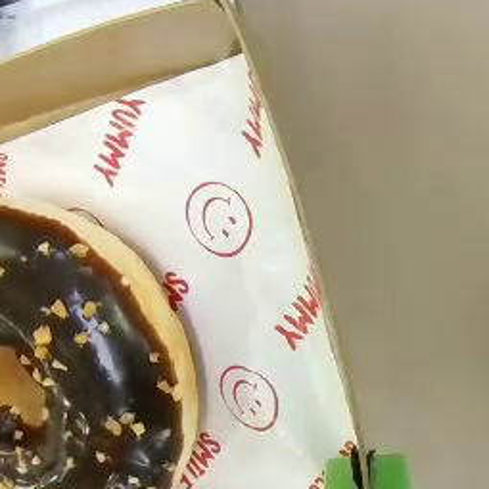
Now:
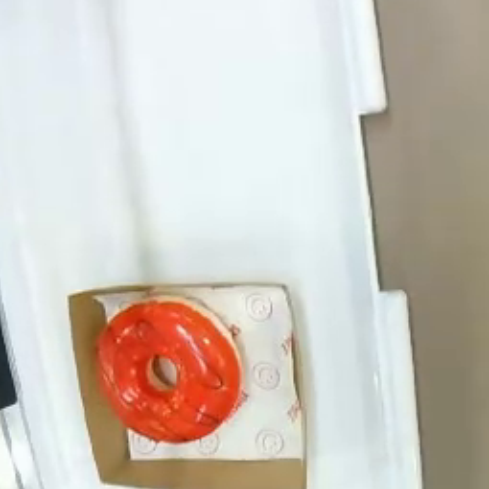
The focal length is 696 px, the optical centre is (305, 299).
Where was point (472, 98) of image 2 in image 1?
[353, 187]
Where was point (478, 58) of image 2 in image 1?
[357, 153]
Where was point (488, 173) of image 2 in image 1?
[369, 246]
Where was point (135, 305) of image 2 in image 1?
hidden
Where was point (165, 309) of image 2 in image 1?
hidden
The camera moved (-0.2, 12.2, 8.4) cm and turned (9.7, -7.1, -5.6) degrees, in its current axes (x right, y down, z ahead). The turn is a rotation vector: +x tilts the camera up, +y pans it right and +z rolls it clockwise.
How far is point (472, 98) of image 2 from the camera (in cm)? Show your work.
Same point in image 1: (353, 187)
Lens distortion: too large to triangulate
Depth by eye ≈ 37.2 cm
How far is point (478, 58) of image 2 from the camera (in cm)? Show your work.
Same point in image 1: (357, 153)
Lens distortion: too large to triangulate
Depth by eye ≈ 36.7 cm
